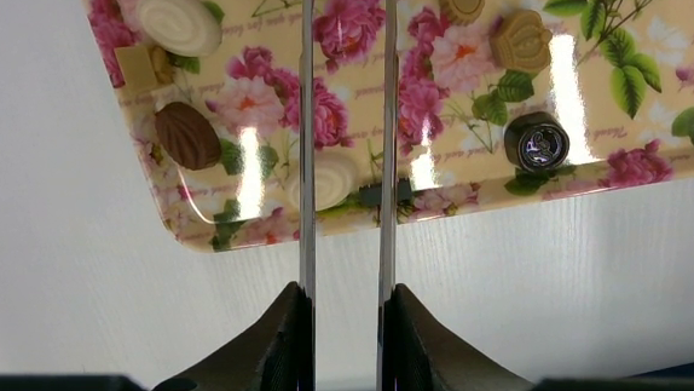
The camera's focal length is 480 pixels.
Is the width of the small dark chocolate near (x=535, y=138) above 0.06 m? no
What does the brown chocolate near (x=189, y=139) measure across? around 0.025 m
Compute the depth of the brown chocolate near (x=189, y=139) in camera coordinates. around 0.228 m
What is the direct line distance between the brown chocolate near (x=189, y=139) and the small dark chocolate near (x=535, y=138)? around 0.163 m
